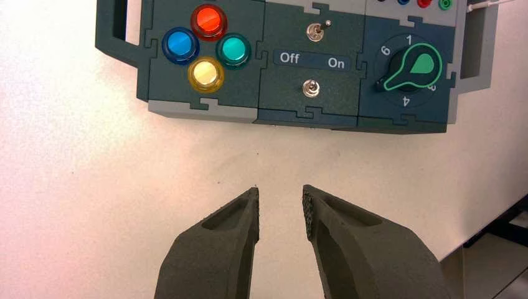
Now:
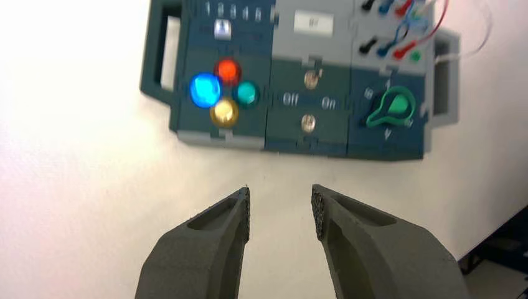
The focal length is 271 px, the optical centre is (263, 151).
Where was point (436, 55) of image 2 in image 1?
[469, 1]
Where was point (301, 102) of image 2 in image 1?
[303, 61]
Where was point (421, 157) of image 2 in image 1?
[443, 131]
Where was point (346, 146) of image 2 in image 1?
[356, 118]
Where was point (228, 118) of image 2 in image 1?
[212, 84]
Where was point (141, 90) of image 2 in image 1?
[98, 49]
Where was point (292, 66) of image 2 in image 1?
[291, 15]
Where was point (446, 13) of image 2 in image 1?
out of view
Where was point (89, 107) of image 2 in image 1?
[41, 71]
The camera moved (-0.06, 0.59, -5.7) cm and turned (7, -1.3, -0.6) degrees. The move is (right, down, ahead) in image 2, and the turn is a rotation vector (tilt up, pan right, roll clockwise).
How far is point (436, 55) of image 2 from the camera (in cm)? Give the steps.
Match in image 1: (469, 1)
Lens distortion: small
With the camera's turn undone = (469, 1) rotated by (-7, 1.3, 0.6) degrees = (468, 42)
Disparity in x = 468 - 436 = 32 px
Pixels from centre = 468 - 263 = 205 px
Depth = (focal length * move right - pixels from centre * move ahead) / disparity = (271 * (-0.06) - 205 * (-5.7)) / 32 = (-16.26 - (-1168.5)) / 32 = 1152.24 / 32 = 36.0 cm
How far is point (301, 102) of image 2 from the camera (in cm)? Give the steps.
Match in image 1: (303, 61)
Lens distortion: small
With the camera's turn undone = (303, 61) rotated by (-7, 1.3, 0.6) degrees = (309, 97)
Disparity in x = 309 - 301 = 8 px, too small to triangulate
Depth ~ 32.1 cm
